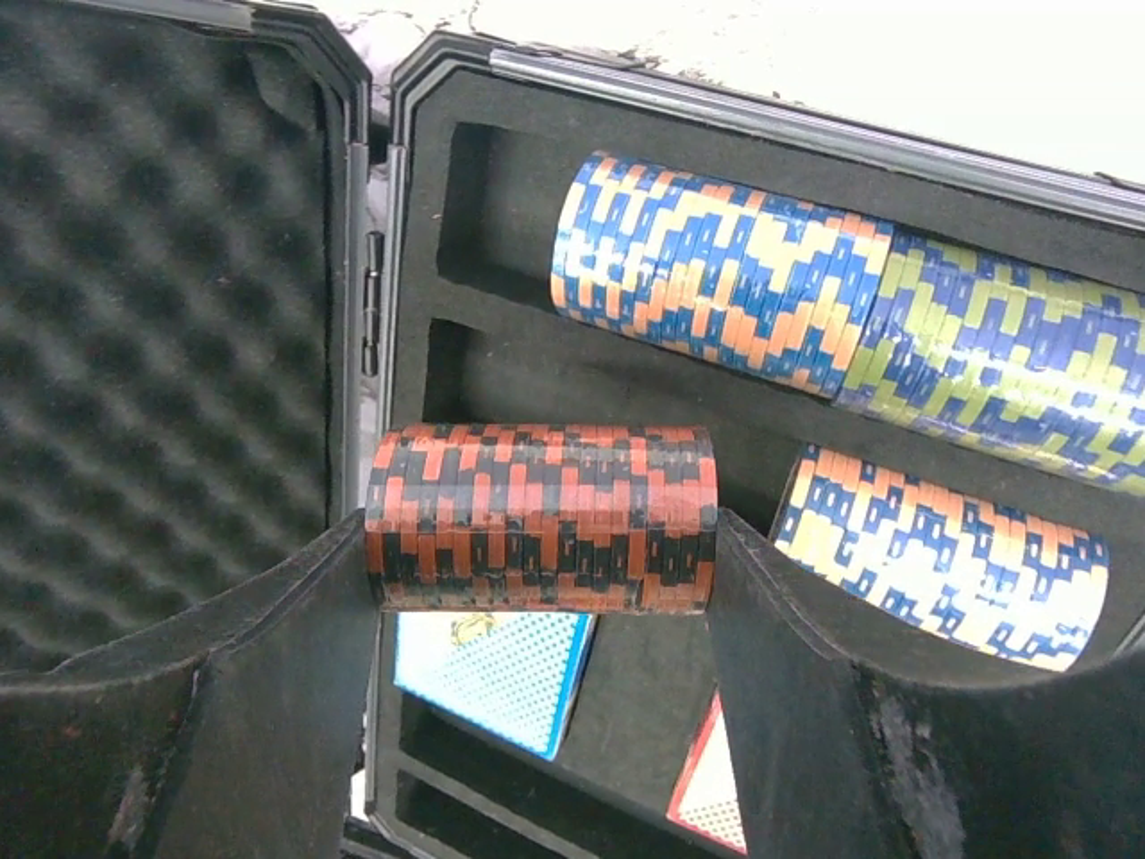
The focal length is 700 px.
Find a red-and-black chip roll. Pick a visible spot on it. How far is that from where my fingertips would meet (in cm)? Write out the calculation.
Where the fingertips would meet: at (550, 526), depth ≈ 14.9 cm
Red-and-black chip roll: at (541, 516), depth ≈ 13.0 cm
Ahead = object depth − fingertip depth = 13.0 − 14.9 = -1.9 cm
Right of the fingertips ≈ -0.1 cm
Down from the fingertips ≈ -0.4 cm
Total distance = √(ahead² + right² + down²) = √((-1.9)² + (-0.1)² + (-0.4)²) = 1.9 cm
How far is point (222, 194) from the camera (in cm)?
18.5
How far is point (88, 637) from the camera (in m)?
0.24
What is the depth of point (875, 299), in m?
0.14
